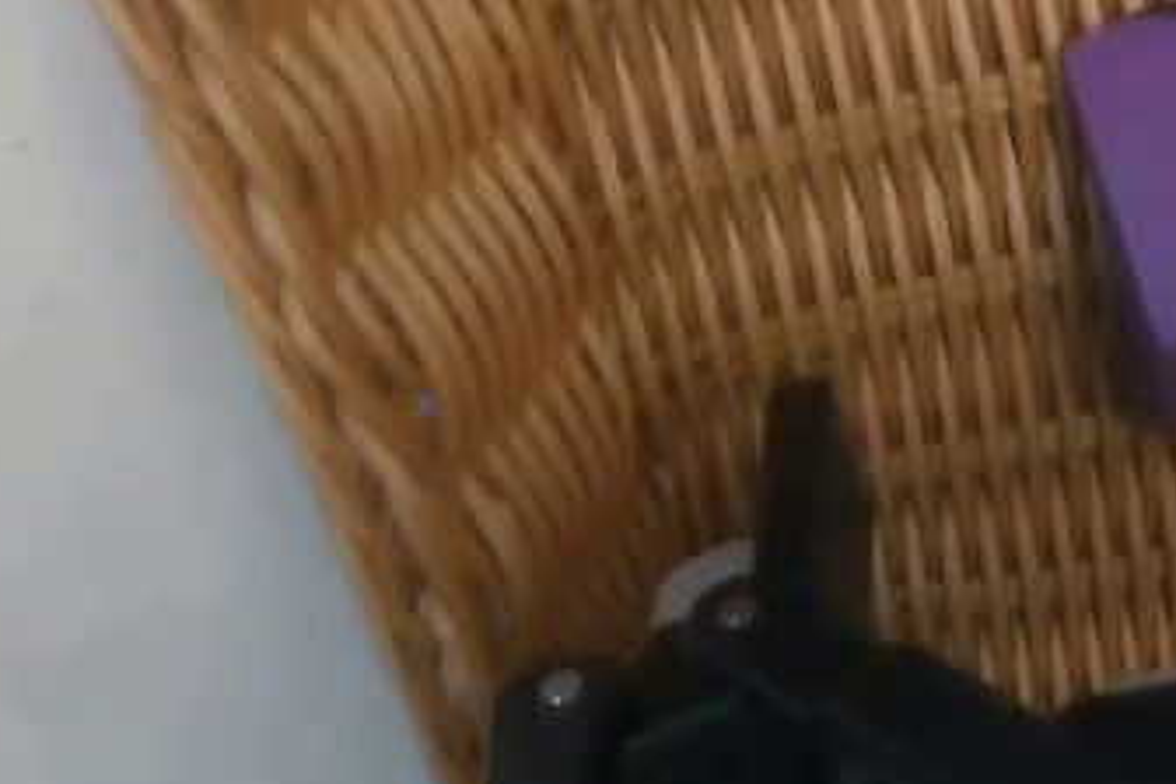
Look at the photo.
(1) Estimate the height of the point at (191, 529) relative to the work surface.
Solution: Around 0.000 metres
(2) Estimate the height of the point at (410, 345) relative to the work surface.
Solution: Around 0.050 metres
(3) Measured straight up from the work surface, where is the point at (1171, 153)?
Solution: Around 0.026 metres
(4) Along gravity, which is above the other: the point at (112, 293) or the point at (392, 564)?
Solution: The point at (392, 564)
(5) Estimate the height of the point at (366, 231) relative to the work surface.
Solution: Around 0.048 metres
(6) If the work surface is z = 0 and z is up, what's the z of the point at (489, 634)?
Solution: Around 0.055 metres
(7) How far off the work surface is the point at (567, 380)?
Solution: Around 0.024 metres
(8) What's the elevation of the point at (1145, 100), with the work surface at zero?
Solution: Around 0.021 metres
